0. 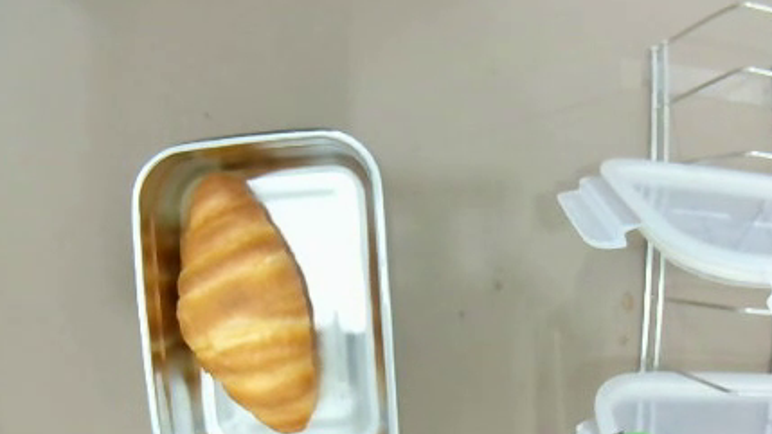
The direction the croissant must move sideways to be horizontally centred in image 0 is right.
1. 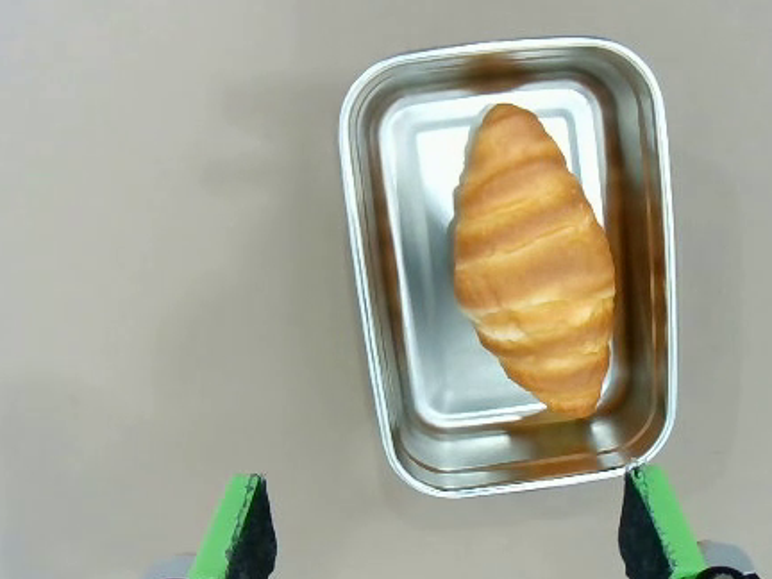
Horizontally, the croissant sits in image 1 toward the right.
